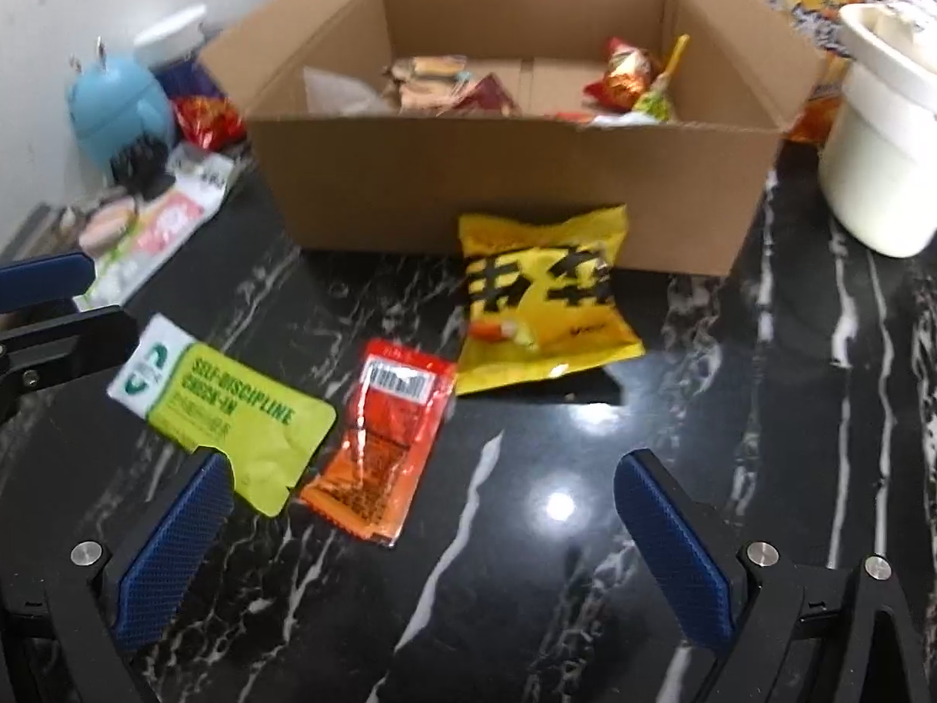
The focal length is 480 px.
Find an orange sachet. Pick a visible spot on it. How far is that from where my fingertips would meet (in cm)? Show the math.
Where the fingertips would meet: pixel (427, 445), depth ≈ 12.9 cm
Orange sachet: pixel (384, 440), depth ≈ 17.6 cm
Forward = object depth - fingertip depth = 17.6 - 12.9 = 4.7 cm
Right of the fingertips ≈ -1.6 cm
Down from the fingertips ≈ 1.2 cm
Distance = √(forward² + right² + down²) = √(4.7² + (-1.6)² + 1.2²) = 5.1 cm
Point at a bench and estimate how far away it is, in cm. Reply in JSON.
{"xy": [588, 559], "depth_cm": 14.4}
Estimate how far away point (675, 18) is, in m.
0.26
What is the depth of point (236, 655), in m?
0.14
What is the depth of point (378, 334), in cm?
21.5
